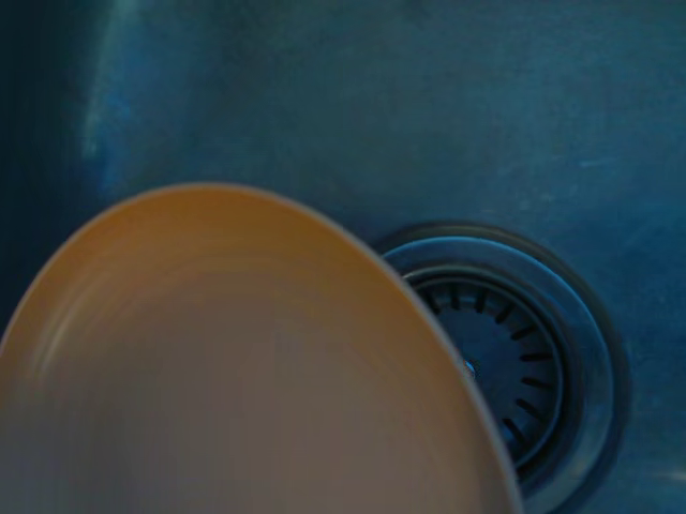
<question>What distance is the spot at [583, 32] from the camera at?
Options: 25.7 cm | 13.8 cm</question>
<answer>25.7 cm</answer>
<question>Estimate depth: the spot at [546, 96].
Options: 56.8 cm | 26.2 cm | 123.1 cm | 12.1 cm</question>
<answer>26.2 cm</answer>
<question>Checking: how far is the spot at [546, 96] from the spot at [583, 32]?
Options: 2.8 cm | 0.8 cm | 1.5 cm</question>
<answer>2.8 cm</answer>
